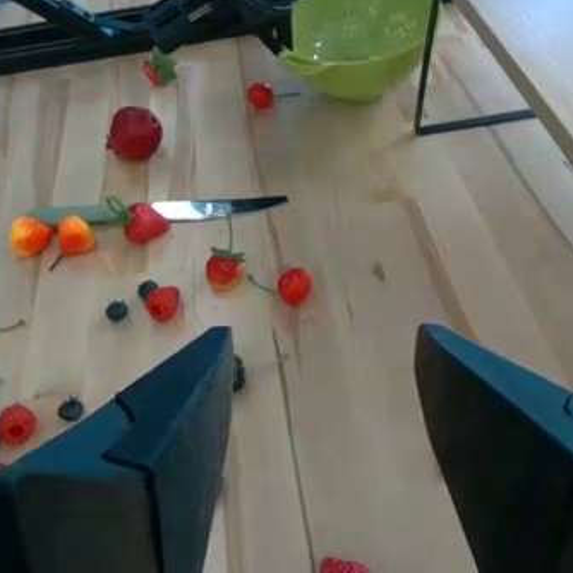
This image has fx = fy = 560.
Q1. Quick sanity check: is the small strawberry at (162, 299) closer than 20 inches to the end effector tips? (yes/no)
A1. yes

Q2. Range to the knife at (177, 210)?
A2. roughly 18.3 inches

Q3. The knife at (177, 210): left or right of the hand?
A3. left

